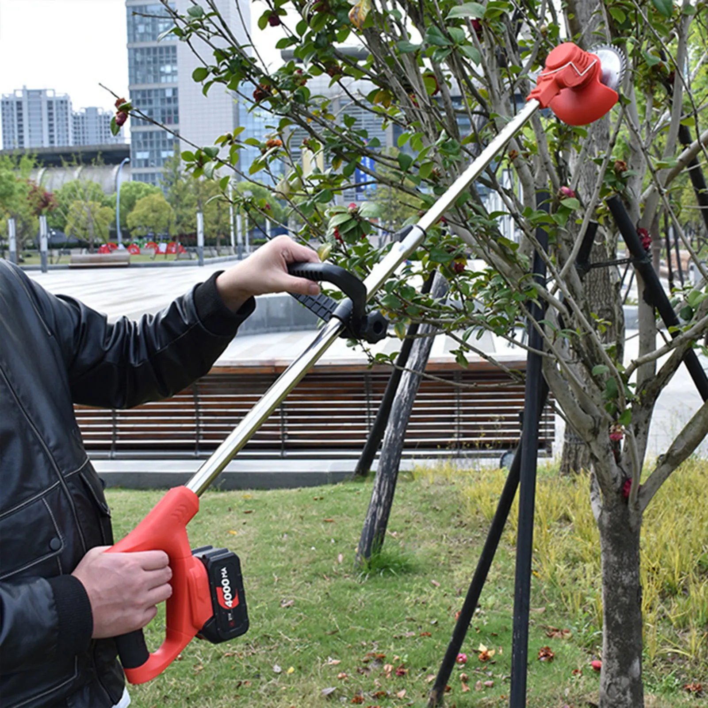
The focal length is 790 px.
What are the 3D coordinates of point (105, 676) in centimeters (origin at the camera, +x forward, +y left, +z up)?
(156, 49, -63)

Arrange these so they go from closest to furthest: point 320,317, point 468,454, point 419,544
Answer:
point 320,317 < point 419,544 < point 468,454

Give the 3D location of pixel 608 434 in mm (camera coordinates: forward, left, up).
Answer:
(2779, -892, -283)

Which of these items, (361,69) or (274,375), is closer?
(361,69)

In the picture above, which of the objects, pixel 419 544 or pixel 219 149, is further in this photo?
pixel 419 544

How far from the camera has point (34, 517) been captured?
4.74ft

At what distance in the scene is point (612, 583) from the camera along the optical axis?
288cm

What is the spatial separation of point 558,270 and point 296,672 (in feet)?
7.17

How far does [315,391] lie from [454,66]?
5096 mm

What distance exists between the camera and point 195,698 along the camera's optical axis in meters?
3.44

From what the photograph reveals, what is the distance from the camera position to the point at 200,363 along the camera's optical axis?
189 centimetres

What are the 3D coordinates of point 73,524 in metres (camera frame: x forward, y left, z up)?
(1.51, 0.54, -0.33)

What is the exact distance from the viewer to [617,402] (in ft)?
8.80

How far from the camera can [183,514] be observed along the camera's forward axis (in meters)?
1.48

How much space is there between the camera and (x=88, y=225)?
204ft

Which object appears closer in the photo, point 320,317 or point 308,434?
point 320,317

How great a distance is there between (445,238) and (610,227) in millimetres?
848

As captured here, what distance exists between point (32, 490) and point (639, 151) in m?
2.18

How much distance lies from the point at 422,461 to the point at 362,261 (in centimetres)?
480

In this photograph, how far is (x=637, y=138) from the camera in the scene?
2486 millimetres

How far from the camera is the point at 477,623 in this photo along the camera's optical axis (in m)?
3.98

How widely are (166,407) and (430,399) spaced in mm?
2491

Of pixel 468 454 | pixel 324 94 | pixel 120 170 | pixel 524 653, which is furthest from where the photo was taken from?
pixel 120 170
